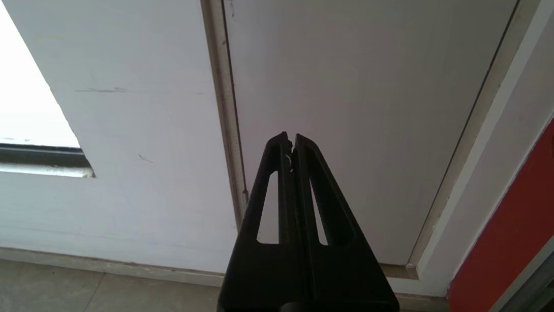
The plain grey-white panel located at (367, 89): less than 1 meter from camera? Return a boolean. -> true
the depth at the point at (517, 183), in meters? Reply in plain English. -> From the viewpoint of this photo, the point at (517, 183) is 0.728 meters away.
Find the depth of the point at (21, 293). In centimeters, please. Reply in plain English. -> The estimated depth of the point at (21, 293) from the camera is 119.4 centimeters.
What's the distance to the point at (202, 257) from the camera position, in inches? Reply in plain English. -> The z-distance from the camera to the point at (202, 257) is 44.4 inches.
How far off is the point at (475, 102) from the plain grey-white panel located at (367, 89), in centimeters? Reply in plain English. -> As the crow flies, the plain grey-white panel located at (367, 89) to the point at (475, 102) is 21.5 centimeters.
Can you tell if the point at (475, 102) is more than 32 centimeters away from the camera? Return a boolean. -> true
